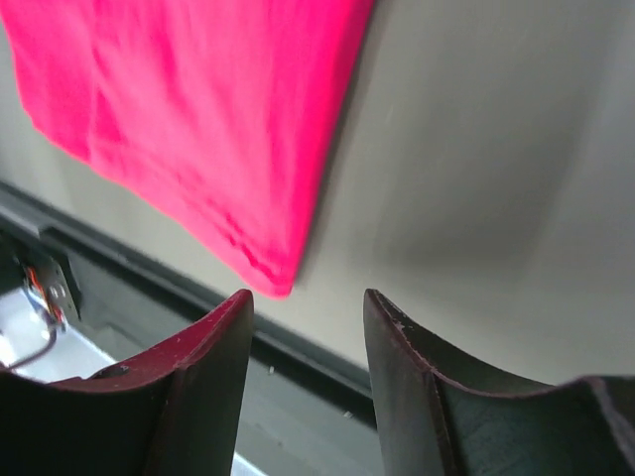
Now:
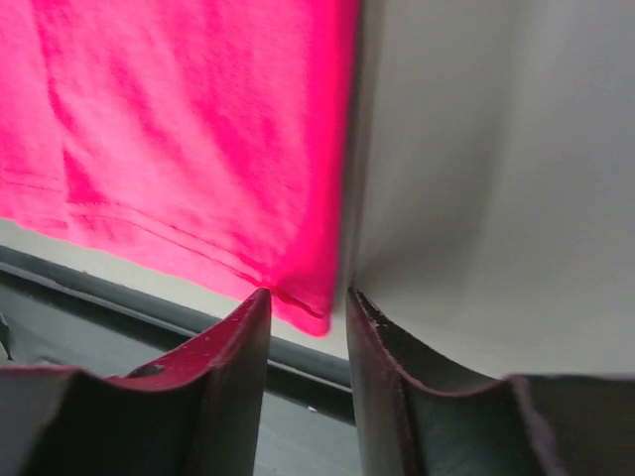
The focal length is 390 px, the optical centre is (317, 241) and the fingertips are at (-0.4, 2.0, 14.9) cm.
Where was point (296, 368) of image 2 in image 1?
[336, 372]
